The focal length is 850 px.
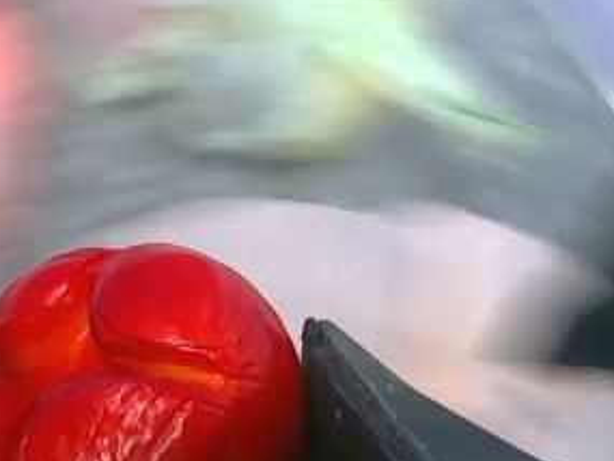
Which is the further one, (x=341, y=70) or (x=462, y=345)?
(x=341, y=70)

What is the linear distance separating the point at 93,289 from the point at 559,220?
615 millimetres

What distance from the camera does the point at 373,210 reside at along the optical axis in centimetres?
61.9

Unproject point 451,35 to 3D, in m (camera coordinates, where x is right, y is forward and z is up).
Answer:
(0.117, 0.729, 0.162)

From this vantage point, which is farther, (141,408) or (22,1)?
(22,1)

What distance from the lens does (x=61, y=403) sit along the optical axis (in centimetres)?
11.0

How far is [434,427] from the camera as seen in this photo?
3.87 inches

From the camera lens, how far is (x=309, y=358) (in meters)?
0.14

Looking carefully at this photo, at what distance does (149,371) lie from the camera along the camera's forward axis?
4.52 inches

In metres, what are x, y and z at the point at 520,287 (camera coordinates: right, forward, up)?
(0.082, 0.348, -0.023)

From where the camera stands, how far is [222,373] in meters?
0.12

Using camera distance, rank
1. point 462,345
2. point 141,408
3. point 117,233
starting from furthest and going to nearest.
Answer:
point 117,233
point 462,345
point 141,408

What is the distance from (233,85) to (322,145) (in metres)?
0.07

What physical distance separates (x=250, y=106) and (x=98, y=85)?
101 mm

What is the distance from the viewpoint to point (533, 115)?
73.1 cm

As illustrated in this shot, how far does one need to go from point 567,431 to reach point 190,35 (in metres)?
0.31

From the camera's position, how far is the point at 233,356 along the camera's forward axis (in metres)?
0.12

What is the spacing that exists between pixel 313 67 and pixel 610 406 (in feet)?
0.88

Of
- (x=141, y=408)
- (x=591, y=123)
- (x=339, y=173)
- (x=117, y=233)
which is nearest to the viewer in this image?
(x=141, y=408)

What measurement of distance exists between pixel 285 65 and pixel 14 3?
0.19m

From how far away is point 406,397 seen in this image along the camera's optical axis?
10.9cm

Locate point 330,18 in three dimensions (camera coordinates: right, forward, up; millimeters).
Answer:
(13, 531, 131)

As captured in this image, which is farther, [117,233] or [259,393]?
[117,233]
